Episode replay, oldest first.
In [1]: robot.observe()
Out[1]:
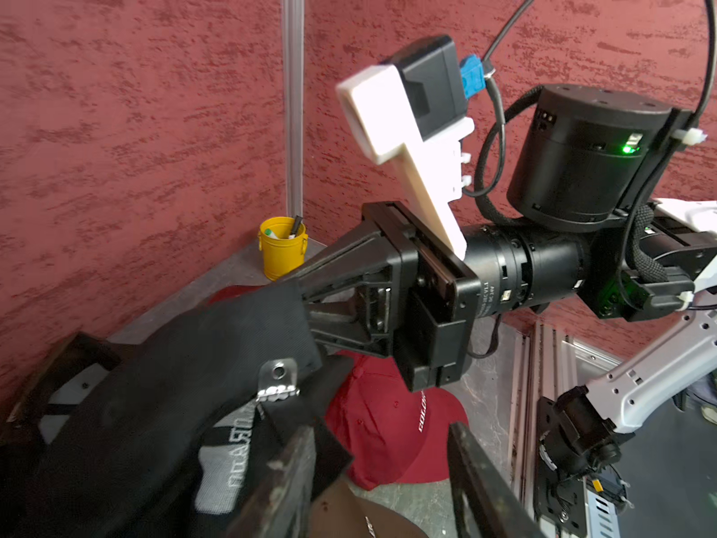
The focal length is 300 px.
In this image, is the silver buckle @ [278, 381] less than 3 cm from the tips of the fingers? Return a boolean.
false
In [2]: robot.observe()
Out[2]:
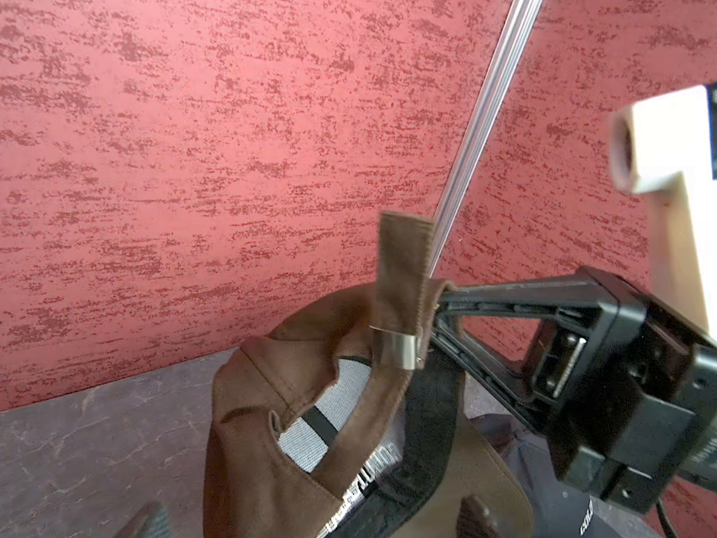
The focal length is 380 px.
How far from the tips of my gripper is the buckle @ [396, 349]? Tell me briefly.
The buckle @ [396, 349] is 7.7 cm away.
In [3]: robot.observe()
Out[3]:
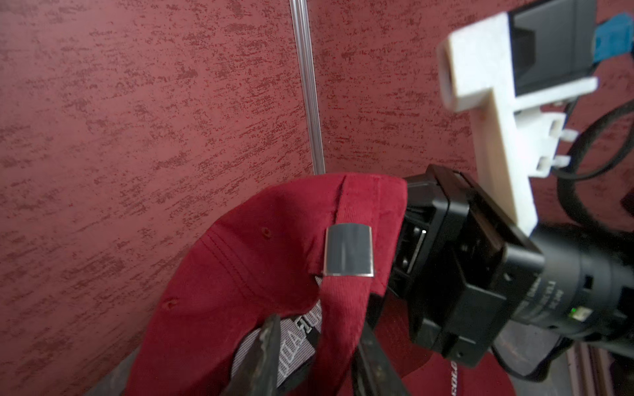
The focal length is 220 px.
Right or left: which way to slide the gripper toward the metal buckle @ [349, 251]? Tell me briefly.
right
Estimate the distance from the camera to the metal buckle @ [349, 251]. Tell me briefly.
About 8.1 cm.
